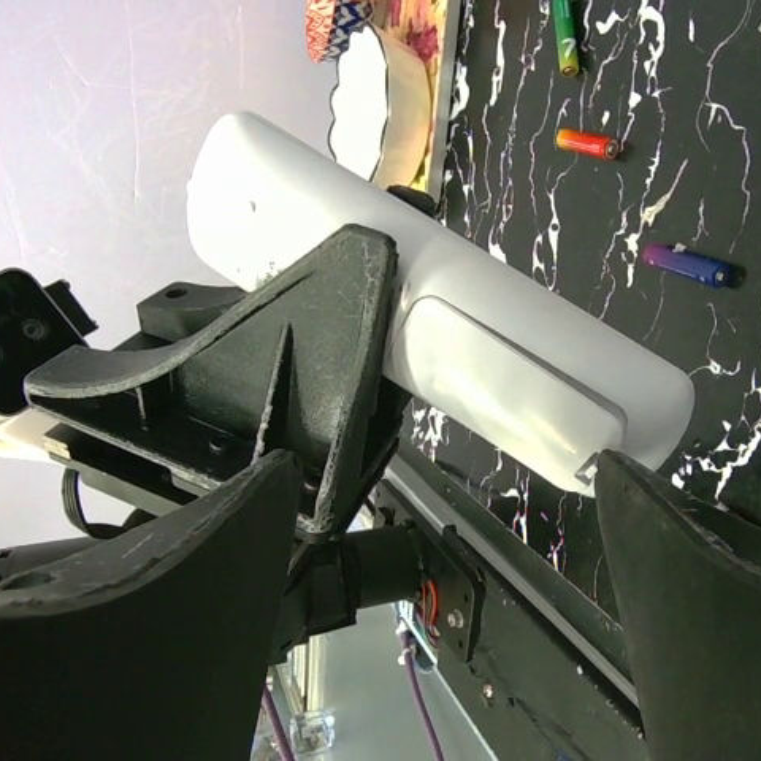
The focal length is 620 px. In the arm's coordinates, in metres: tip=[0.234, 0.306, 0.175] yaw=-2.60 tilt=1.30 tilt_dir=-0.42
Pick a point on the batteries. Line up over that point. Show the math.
Batteries: pixel (588, 143)
Spot straight below the gripper: (528, 464)
Offset right in the image: about -0.120 m (measured in the arm's xy plane; from this camera angle, the point appears right of the landing spot)
Offset up in the image: about 0.152 m
Image right, in the arm's axes = (cos(yaw), sin(yaw)) = (cos(-2.60), sin(-2.60)) = (-0.857, -0.516)
Image up, in the arm's axes = (-sin(yaw), cos(yaw)) = (0.516, -0.857)
Move = offset right * image right + offset up * image up = -0.120 * (-0.857, -0.516) + 0.152 * (0.516, -0.857) = (0.181, -0.068) m
New position = tip + move = (0.234, 0.306) + (0.181, -0.068) = (0.415, 0.238) m
Distance to move = sqrt(0.181^2 + (-0.068)^2) = 0.193 m
Already lined up (within 0.02 m)? 0.193 >= 0.02, so no
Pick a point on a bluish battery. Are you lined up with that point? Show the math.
Bluish battery: pixel (688, 263)
Spot straight below the gripper: (528, 464)
Offset right in the image: about -0.061 m (measured in the arm's xy plane; from this camera angle, the point appears right of the landing spot)
Offset up in the image: about 0.077 m
Image right, in the arm's axes = (cos(yaw), sin(yaw)) = (cos(-2.60), sin(-2.60)) = (-0.857, -0.516)
Image up, in the arm's axes = (-sin(yaw), cos(yaw)) = (0.516, -0.857)
Move = offset right * image right + offset up * image up = -0.061 * (-0.857, -0.516) + 0.077 * (0.516, -0.857) = (0.092, -0.035) m
New position = tip + move = (0.234, 0.306) + (0.092, -0.035) = (0.326, 0.271) m
Distance to move = sqrt(0.092^2 + (-0.035)^2) = 0.098 m
Lined up (within 0.02 m)? 0.098 >= 0.02, so no
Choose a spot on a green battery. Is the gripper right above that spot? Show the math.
Green battery: pixel (565, 35)
Spot straight below the gripper: (528, 464)
Offset right in the image: about -0.136 m (measured in the arm's xy plane; from this camera angle, the point appears right of the landing spot)
Offset up in the image: about 0.218 m
Image right, in the arm's axes = (cos(yaw), sin(yaw)) = (cos(-2.60), sin(-2.60)) = (-0.857, -0.516)
Image up, in the arm's axes = (-sin(yaw), cos(yaw)) = (0.516, -0.857)
Move = offset right * image right + offset up * image up = -0.136 * (-0.857, -0.516) + 0.218 * (0.516, -0.857) = (0.229, -0.117) m
New position = tip + move = (0.234, 0.306) + (0.229, -0.117) = (0.463, 0.189) m
Distance to move = sqrt(0.229^2 + (-0.117)^2) = 0.257 m
Lined up (within 0.02 m)? 0.257 >= 0.02, so no
